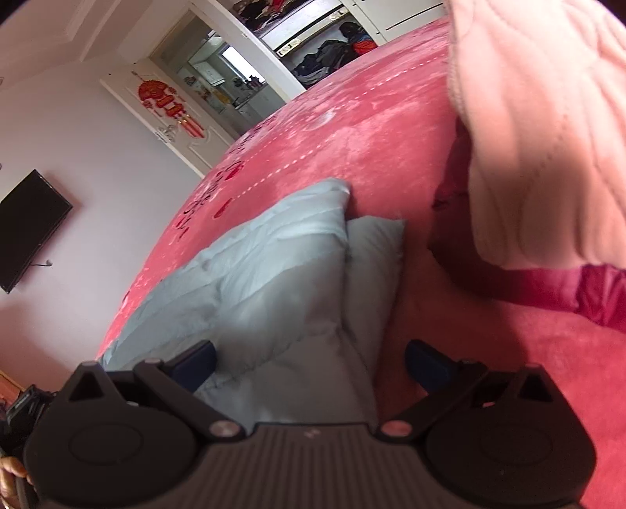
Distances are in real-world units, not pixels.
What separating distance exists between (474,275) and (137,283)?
0.873 m

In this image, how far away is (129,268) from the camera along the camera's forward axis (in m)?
1.653

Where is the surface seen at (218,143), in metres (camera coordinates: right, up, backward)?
(-0.948, 1.316, -2.648)

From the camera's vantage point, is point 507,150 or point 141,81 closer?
point 507,150

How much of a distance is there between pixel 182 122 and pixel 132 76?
76.8 centimetres

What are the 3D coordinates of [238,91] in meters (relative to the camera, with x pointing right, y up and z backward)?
(-1.272, 3.158, -4.251)

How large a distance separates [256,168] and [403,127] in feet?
1.207

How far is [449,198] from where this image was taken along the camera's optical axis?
0.419ft

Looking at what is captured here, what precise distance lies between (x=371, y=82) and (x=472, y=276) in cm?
53.5

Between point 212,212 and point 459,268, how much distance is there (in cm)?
55.0

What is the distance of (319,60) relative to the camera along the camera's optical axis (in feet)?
6.239

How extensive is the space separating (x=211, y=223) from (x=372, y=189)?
1.220 feet

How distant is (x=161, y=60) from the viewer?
2222mm

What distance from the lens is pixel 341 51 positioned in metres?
1.805

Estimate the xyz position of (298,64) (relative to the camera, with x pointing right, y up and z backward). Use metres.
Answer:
(-0.109, 1.740, -1.975)

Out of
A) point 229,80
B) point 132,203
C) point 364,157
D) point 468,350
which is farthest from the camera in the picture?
point 229,80

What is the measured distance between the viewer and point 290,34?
1.693 meters

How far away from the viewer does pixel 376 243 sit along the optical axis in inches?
5.82

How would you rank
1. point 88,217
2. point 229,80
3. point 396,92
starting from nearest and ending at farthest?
1. point 396,92
2. point 88,217
3. point 229,80

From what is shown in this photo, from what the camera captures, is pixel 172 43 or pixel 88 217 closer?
pixel 88 217

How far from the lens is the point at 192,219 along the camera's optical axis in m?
0.702

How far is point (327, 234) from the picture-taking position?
154 mm

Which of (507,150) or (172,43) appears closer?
(507,150)
